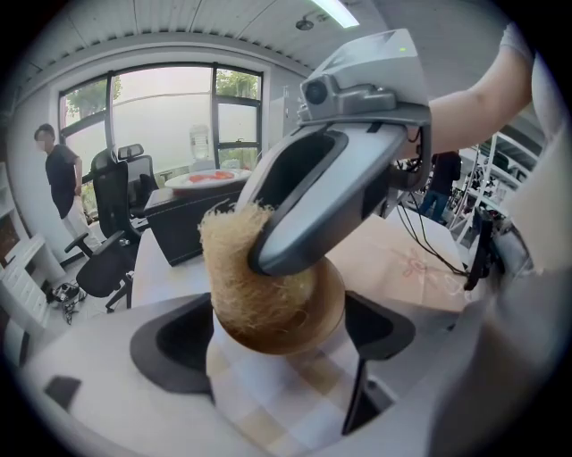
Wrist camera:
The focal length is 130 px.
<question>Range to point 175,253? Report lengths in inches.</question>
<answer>Around 6.8 inches.</answer>
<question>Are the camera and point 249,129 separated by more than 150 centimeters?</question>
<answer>yep</answer>
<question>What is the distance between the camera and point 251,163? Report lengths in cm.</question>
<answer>Looks like 260.0 centimeters.</answer>
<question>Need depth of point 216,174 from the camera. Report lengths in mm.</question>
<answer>It's roughly 231 millimeters from the lens.</answer>
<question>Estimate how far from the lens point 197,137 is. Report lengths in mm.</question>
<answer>Point 197,137 sits about 1359 millimeters away.</answer>
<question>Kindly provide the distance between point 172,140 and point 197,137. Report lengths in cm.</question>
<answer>They're about 67.8 centimeters apart.</answer>
